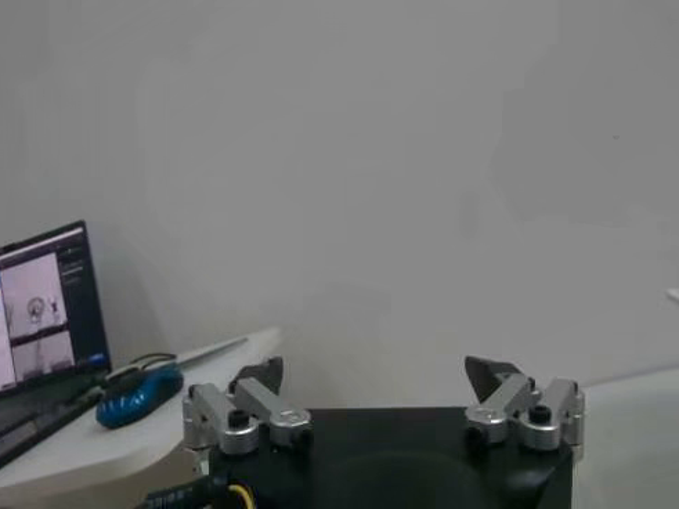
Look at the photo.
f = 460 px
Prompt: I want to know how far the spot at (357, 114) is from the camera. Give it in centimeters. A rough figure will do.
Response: 66

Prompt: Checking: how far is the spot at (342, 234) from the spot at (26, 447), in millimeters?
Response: 453

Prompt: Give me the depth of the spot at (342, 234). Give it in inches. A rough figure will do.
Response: 27

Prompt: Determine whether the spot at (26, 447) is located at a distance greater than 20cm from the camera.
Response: yes

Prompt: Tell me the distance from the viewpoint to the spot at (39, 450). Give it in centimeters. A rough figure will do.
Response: 43

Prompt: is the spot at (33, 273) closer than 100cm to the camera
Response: yes

